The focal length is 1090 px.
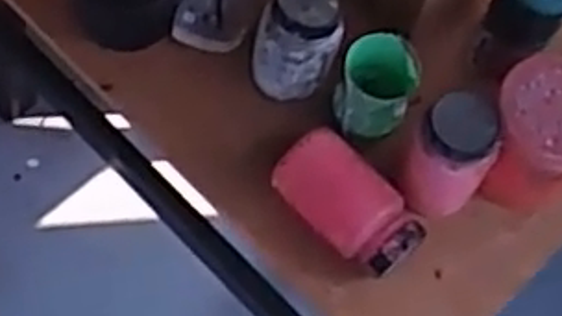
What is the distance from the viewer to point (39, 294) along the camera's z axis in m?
1.398

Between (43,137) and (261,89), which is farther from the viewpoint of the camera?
(43,137)

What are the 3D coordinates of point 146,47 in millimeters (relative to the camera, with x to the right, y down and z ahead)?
(-115, -95, 923)

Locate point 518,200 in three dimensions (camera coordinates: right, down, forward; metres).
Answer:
(0.191, 0.034, 0.889)

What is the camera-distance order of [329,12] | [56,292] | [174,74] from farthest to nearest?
[56,292] > [174,74] > [329,12]

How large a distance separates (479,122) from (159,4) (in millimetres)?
291

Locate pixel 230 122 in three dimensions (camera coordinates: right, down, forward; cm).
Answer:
(-4.3, -3.0, 91.3)

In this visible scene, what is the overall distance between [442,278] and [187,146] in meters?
0.234

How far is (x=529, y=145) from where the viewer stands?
819 mm

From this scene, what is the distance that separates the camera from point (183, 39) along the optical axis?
3.051 feet

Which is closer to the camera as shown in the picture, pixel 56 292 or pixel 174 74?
pixel 174 74

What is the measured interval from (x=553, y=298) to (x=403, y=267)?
2.220ft

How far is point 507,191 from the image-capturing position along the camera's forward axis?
2.925 feet

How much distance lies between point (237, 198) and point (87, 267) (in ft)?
1.869

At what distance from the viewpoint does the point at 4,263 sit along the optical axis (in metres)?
1.400

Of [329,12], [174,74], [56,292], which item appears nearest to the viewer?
[329,12]

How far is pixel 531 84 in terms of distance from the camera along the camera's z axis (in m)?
0.833

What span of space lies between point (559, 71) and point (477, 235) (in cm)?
14.7

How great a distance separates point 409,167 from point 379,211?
1.79 inches

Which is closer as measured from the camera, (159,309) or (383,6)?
(383,6)

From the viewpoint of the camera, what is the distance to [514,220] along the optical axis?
88.6 cm

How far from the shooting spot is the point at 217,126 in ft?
2.996

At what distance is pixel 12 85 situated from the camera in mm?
1474
